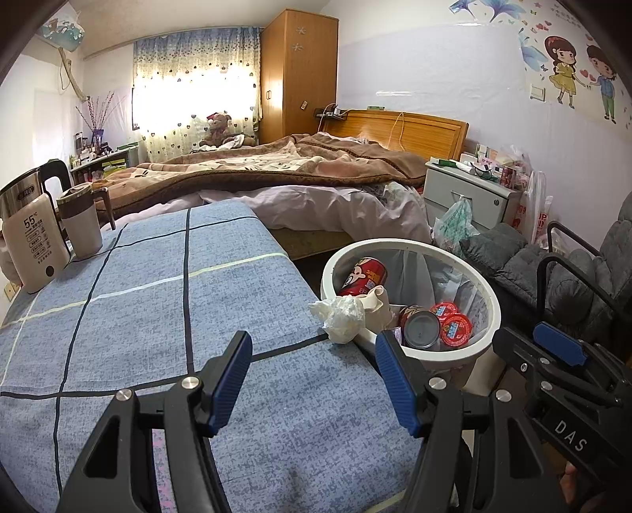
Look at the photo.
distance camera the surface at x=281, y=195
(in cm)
70.3 cm.

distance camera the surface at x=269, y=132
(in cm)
218.6 cm.

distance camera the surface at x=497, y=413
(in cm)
5.1 cm.

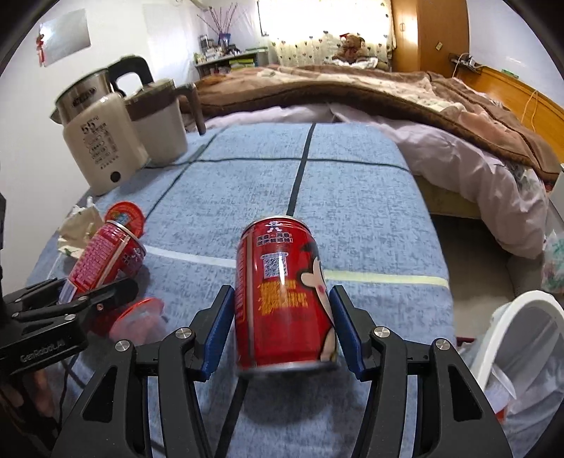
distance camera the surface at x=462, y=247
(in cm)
60.2 cm.

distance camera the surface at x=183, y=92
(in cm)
24.0 cm.

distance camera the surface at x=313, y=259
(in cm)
11.1 cm.

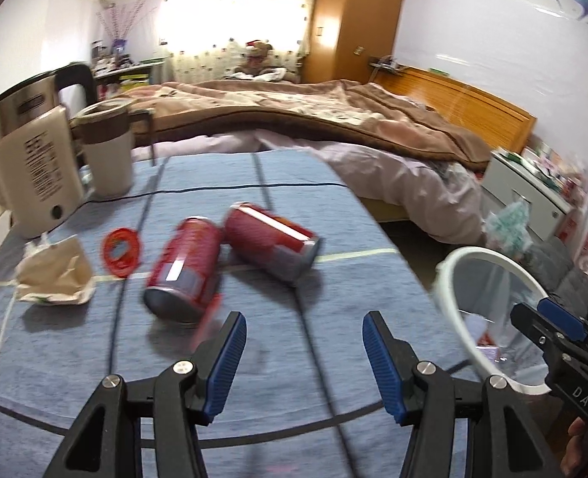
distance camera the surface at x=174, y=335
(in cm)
17.7 cm.

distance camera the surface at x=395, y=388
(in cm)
6.7 cm.

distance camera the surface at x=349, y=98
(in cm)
155.9 cm.

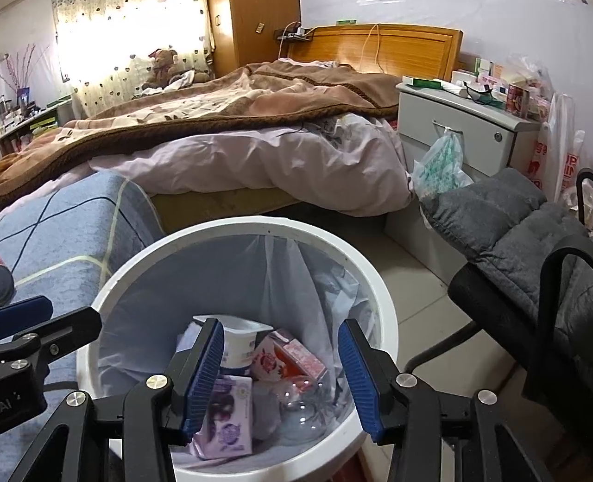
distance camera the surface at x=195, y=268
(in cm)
27.3 cm.

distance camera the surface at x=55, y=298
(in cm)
19.6 cm.

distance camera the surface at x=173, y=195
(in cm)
63.9 cm.

